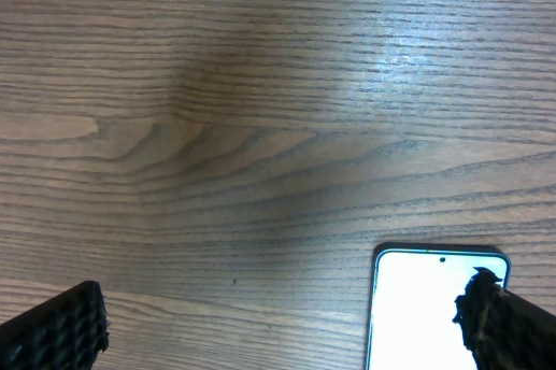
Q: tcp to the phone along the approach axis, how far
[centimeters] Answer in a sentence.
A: In the gripper's forward direction, the gap from the tips to the phone measures 9.4 centimeters.
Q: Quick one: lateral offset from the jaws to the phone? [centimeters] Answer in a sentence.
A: The off-center distance of the phone from the gripper centerline is 9.3 centimeters right.
